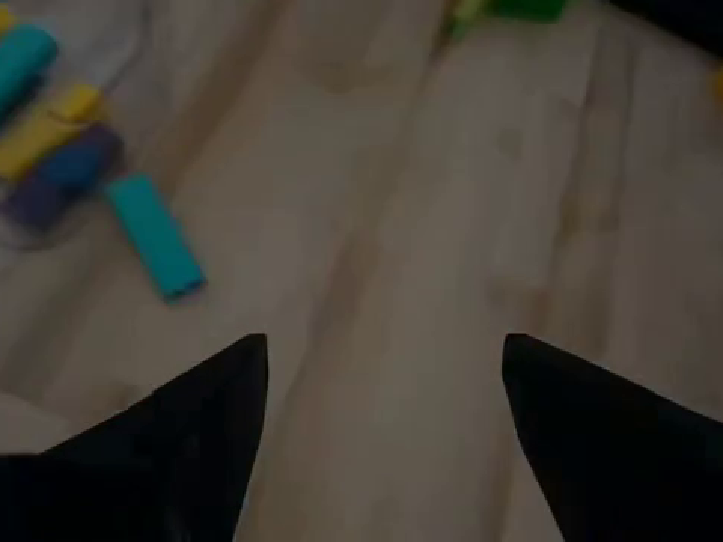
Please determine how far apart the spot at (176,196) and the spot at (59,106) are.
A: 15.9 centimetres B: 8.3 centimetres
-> B
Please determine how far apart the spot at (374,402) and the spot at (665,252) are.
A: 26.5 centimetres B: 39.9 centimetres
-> A
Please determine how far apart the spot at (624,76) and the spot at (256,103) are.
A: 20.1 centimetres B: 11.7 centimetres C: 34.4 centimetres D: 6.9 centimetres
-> C
